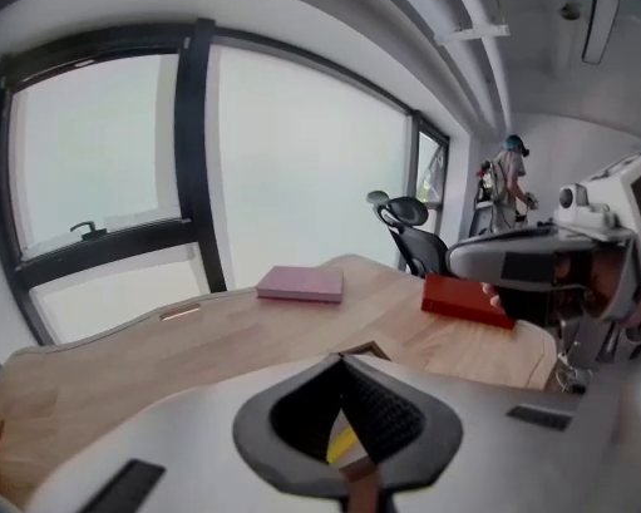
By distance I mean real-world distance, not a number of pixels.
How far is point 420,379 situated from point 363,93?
1591 mm

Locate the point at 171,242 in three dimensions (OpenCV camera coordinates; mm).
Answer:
(-611, -59, 675)

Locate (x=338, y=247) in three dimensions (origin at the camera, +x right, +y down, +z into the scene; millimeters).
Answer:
(125, -64, 1347)

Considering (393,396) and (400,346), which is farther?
(400,346)

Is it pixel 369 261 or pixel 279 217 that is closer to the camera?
pixel 369 261

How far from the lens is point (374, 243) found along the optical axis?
1.598m

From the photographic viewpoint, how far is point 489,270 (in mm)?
102

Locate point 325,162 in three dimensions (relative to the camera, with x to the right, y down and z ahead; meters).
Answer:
(0.024, -0.573, 1.086)

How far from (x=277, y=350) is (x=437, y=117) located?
7.161 ft

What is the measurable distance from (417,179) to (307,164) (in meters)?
1.161

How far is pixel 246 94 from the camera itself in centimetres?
71.4

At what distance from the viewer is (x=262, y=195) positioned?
929 mm

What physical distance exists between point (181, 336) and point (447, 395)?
0.497 m

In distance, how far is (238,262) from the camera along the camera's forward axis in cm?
94.9

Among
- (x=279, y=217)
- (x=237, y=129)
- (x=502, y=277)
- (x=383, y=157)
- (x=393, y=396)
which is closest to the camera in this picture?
(x=393, y=396)

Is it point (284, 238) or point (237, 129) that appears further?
point (284, 238)

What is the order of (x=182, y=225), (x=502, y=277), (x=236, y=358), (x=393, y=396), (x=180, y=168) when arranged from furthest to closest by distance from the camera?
(x=182, y=225), (x=180, y=168), (x=236, y=358), (x=502, y=277), (x=393, y=396)

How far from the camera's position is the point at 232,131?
745mm

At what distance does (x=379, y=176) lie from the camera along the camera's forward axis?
1.407 metres

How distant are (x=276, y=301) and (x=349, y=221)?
0.976 metres

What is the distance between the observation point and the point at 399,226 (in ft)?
2.495

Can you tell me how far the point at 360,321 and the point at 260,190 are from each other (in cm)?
79.8

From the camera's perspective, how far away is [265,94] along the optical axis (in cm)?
76.2
